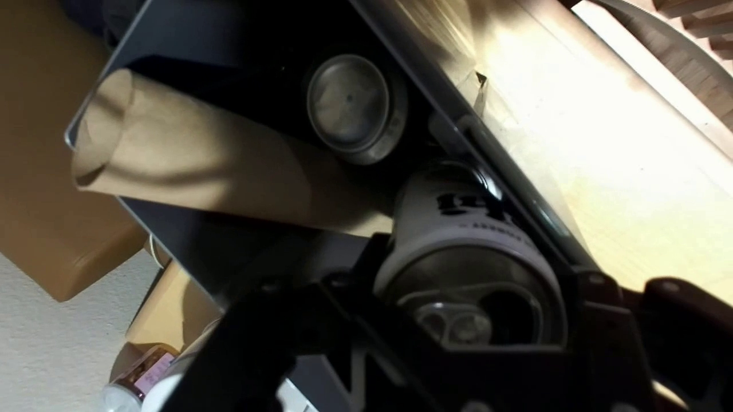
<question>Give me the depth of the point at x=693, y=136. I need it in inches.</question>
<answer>16.8 inches</answer>
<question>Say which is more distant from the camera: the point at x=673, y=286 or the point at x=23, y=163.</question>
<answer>the point at x=23, y=163</answer>
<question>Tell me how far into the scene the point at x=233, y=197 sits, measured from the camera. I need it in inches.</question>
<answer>7.3 inches</answer>
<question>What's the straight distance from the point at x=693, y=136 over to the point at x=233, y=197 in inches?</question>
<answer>18.2 inches</answer>
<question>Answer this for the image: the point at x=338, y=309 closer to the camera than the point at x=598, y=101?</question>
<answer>yep</answer>
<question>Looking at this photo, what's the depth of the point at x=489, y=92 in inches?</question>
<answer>18.4 inches</answer>
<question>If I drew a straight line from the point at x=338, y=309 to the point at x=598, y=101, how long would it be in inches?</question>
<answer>17.0 inches</answer>
